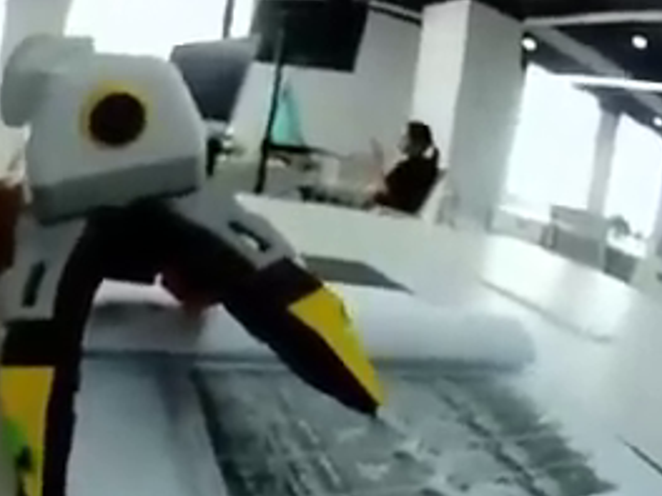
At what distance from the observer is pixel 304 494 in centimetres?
18.0

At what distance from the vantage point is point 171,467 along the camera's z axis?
177mm

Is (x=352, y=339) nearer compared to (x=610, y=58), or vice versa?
(x=352, y=339)

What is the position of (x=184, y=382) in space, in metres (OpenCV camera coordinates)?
(-0.070, 0.065, 0.244)

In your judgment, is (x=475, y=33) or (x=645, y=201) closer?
(x=475, y=33)

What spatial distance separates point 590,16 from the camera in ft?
13.700

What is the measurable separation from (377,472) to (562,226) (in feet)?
10.519

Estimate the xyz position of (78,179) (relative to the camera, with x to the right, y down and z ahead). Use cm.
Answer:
(-9.3, -2.8, 18.2)

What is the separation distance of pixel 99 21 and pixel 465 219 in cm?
379.5

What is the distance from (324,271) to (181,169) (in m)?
0.355

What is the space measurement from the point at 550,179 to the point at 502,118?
1.118 m

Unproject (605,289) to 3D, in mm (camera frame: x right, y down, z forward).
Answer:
(533, 66, 924)

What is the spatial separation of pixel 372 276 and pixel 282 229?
0.711 feet

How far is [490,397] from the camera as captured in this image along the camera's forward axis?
1.023 feet

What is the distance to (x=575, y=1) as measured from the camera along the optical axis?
13.272 ft

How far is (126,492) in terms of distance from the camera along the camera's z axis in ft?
0.512

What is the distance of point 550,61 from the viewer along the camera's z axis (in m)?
5.317

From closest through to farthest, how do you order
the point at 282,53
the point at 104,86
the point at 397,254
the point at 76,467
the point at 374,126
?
the point at 76,467 < the point at 104,86 < the point at 397,254 < the point at 282,53 < the point at 374,126

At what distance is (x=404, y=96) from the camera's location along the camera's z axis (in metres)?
5.323

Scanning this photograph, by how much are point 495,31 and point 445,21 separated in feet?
1.614

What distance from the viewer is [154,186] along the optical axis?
199 mm

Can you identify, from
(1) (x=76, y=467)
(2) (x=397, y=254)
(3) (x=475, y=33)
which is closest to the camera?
(1) (x=76, y=467)

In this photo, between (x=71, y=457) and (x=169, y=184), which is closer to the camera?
(x=71, y=457)
